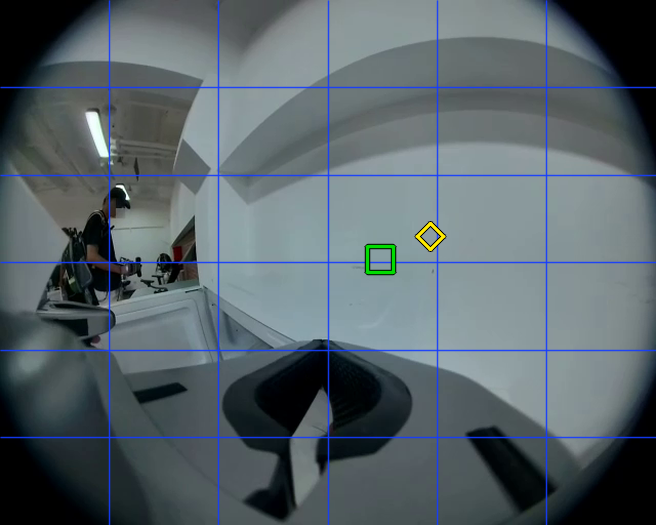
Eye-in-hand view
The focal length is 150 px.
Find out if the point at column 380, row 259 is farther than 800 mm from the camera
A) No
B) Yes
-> A
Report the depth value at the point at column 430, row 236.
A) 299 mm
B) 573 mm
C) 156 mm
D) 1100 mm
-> A
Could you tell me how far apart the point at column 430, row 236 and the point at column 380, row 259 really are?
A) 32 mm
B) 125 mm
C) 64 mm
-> B
